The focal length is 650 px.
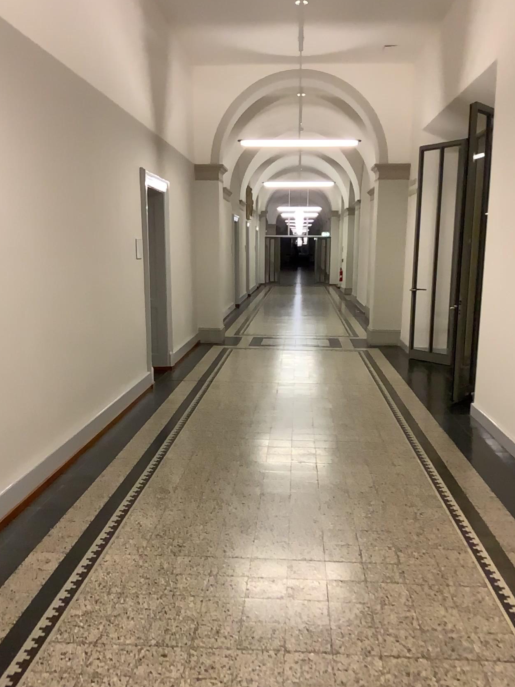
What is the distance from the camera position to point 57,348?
187 inches

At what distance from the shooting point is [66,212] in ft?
16.1

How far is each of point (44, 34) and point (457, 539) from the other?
4252mm

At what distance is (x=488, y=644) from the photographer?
2.78m

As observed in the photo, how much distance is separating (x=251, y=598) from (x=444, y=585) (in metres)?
0.99

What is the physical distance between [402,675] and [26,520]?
8.25ft

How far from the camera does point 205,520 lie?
159 inches

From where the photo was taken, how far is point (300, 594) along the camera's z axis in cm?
317

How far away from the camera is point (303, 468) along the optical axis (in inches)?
194

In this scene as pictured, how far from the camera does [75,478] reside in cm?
467

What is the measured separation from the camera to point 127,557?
3.54m

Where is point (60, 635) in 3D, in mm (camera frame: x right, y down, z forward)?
(-855, 1263, 2818)

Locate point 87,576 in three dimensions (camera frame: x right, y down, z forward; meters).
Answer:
(-0.87, 1.19, 3.32)

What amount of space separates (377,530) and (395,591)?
732mm

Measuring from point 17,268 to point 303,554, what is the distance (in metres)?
2.43

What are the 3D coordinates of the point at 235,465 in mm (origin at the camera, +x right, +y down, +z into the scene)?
(-165, 928, 4954)

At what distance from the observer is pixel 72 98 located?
5.03 metres
